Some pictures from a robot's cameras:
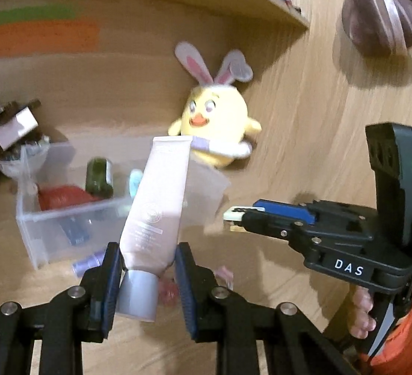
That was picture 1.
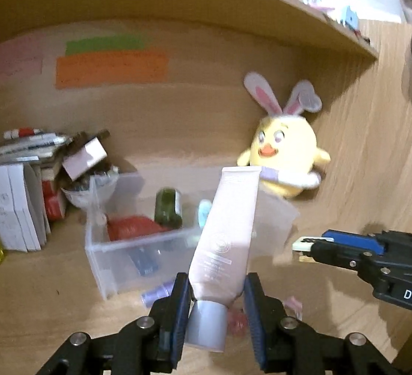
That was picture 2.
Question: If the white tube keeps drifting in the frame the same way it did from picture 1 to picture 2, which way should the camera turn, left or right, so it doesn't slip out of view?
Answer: right

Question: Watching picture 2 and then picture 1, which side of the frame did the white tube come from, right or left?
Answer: right

